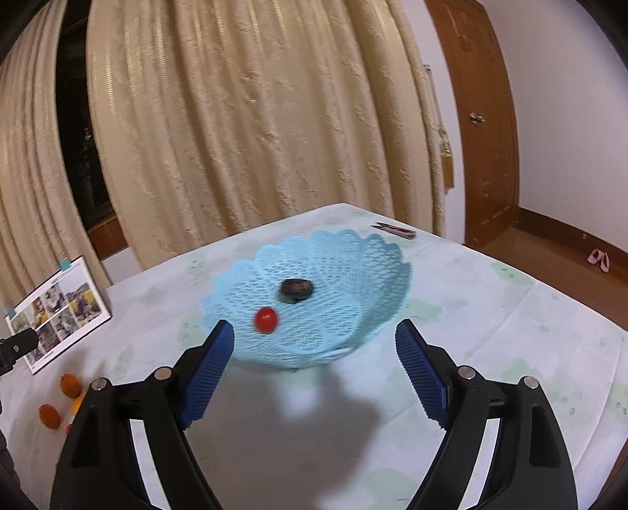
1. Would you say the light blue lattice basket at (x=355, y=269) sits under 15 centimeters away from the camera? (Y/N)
N
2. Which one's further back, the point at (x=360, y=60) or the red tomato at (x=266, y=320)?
point at (x=360, y=60)
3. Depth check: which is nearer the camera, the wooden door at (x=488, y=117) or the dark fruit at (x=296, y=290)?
dark fruit
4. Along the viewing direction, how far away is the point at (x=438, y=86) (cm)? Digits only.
94.5
